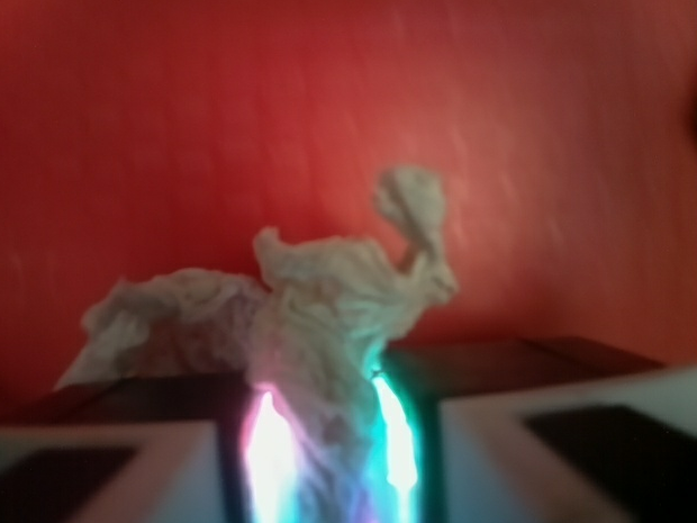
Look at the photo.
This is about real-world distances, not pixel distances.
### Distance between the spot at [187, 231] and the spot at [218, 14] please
4.6 centimetres

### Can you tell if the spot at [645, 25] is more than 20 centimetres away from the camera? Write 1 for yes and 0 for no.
0

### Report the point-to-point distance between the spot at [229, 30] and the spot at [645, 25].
9.6 centimetres

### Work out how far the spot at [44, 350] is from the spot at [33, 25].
7.3 centimetres

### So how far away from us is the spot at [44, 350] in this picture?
7.4 centimetres

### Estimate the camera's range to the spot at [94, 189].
7.4 centimetres

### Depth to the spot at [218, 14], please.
7.4 centimetres

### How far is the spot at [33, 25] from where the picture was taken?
7.1 centimetres

